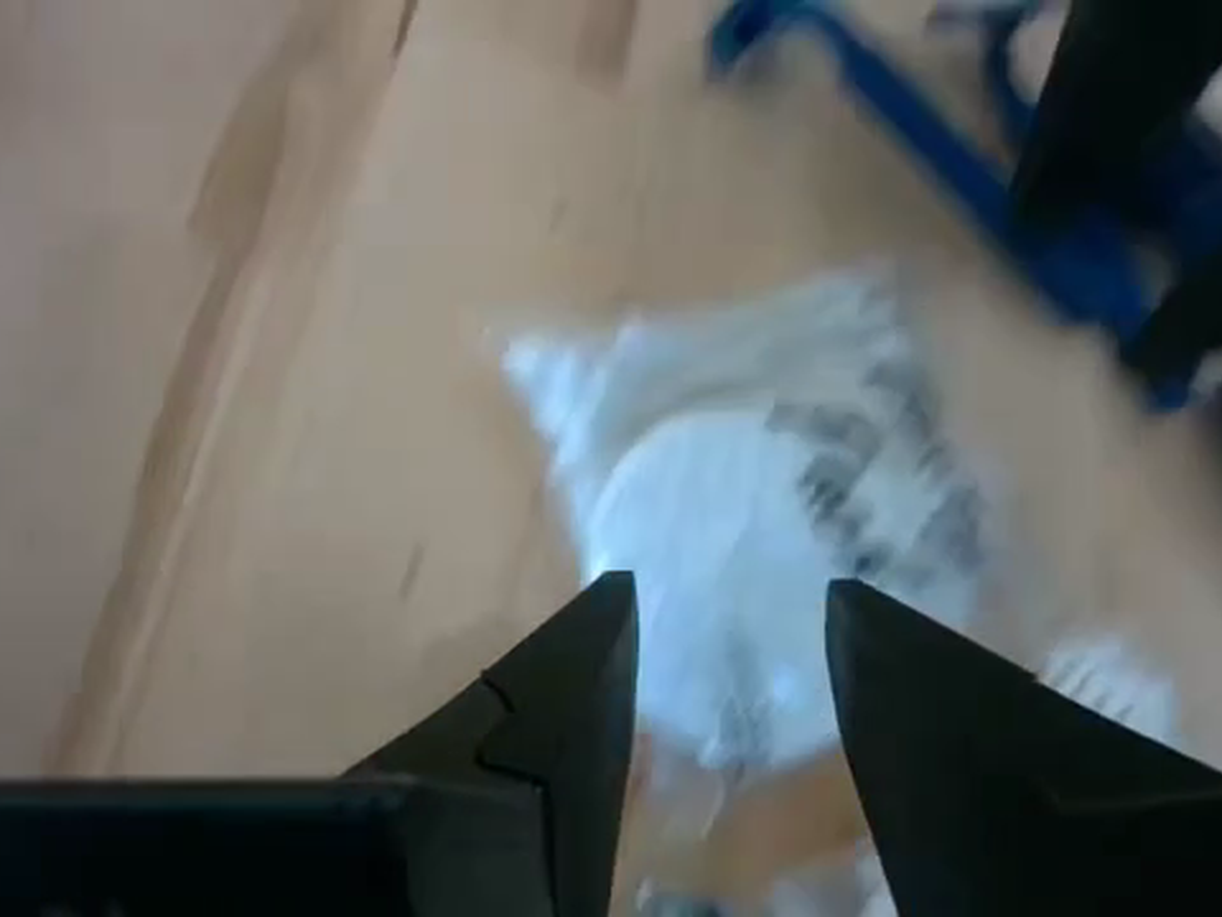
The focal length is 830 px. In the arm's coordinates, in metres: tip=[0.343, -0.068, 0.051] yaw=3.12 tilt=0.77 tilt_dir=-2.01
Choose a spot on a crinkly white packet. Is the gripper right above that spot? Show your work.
Crinkly white packet: at (726, 533)
Spot straight below the gripper: (629, 650)
Error right in the picture ≈ 0.019 m
Error up in the picture ≈ 0.022 m
Picture right, in the arm's axes = (cos(yaw), sin(yaw)) = (cos(3.12), sin(3.12)) = (-1.000, 0.022)
Picture up, in the arm's axes = (-sin(yaw), cos(yaw)) = (-0.022, -1.000)
Move = error right × picture right + error up × picture up = 0.019 × (-1.000, 0.022) + 0.022 × (-0.022, -1.000) = (-0.019, -0.022) m
Goal = tip + move = (0.343, -0.068) + (-0.019, -0.022) = (0.324, -0.090) m
Distance to move = √((-0.019)² + (-0.022)²) = 0.029 m
Lined up (within 0.02 m)? 0.029 ≥ 0.02, so no
